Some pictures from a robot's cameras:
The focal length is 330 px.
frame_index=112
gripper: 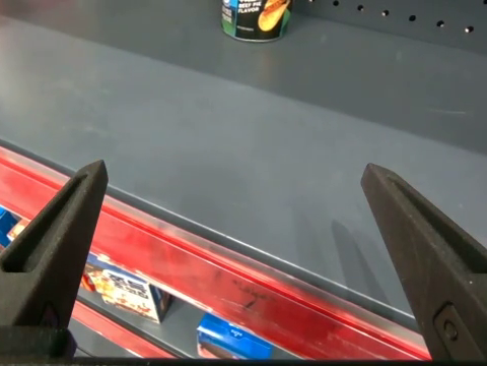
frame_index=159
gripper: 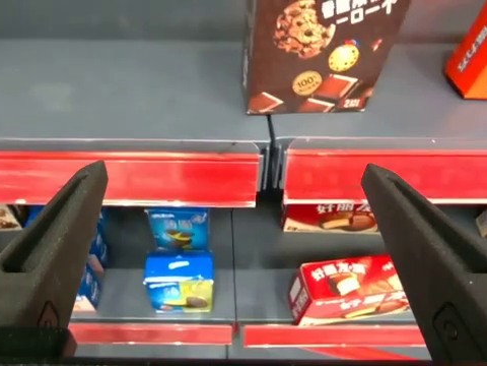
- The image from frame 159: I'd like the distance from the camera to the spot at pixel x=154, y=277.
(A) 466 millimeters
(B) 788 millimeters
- A
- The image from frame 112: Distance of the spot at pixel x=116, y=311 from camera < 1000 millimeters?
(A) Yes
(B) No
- A
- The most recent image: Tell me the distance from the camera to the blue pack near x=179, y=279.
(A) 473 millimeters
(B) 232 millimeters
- A
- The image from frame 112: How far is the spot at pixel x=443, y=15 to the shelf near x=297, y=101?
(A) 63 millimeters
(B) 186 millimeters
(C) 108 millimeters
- B
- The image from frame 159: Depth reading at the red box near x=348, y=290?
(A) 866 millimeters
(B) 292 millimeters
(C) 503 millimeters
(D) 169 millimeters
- C
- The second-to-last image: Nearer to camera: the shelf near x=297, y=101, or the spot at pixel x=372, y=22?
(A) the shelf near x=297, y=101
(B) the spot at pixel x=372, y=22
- A
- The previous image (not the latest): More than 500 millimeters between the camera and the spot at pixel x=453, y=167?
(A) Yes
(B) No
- B
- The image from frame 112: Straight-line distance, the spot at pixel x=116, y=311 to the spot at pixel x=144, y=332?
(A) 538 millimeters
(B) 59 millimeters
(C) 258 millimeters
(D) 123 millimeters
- B
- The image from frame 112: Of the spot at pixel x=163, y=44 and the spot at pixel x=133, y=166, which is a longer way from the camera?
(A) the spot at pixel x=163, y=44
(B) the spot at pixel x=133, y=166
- A
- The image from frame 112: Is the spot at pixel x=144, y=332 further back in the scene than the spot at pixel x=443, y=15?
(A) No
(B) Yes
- B
